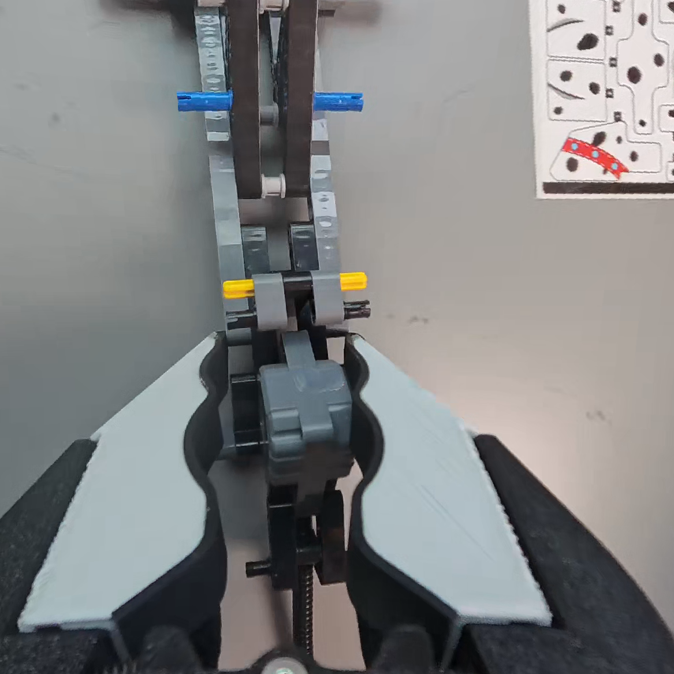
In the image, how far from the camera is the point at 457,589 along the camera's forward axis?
6.4 cm

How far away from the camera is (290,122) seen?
0.145m

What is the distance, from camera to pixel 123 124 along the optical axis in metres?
0.159

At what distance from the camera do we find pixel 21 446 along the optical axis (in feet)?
0.467

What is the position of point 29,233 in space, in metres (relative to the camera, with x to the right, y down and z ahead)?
(-0.102, -0.033, 0.148)

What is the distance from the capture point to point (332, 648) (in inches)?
6.65

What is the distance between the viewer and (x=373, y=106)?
0.185m

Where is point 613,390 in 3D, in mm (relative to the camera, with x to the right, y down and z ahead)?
(115, 26, 211)

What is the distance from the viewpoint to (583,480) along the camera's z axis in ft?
0.671

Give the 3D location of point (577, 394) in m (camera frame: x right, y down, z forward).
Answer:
(0.099, 0.027, 0.206)

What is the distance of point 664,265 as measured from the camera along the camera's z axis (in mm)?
220

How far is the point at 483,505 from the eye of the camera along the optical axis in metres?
0.079

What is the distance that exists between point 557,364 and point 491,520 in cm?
14.4
